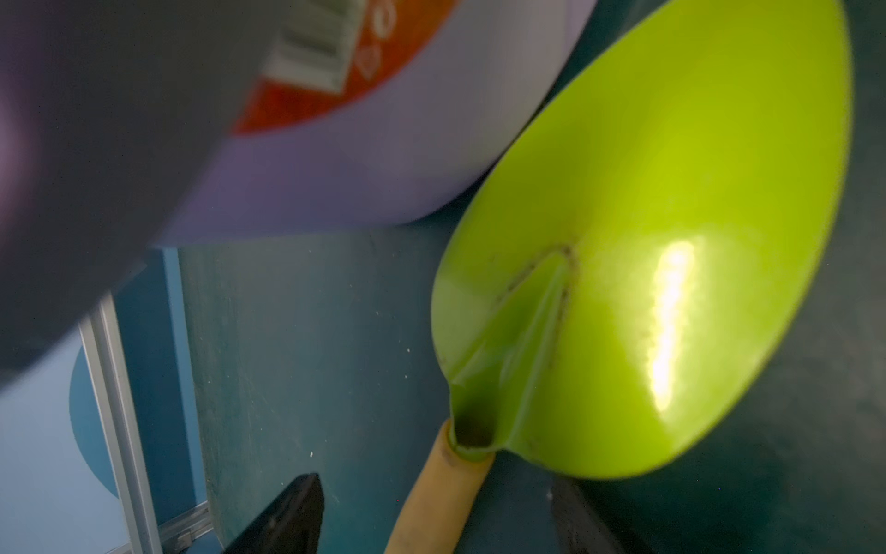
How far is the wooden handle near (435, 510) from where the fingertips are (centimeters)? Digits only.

1.5

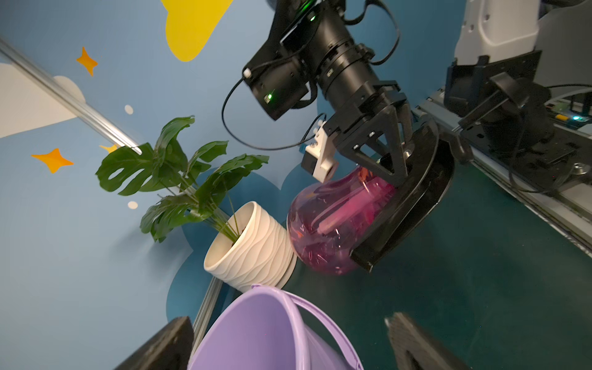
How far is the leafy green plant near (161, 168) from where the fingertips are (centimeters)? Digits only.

44.5

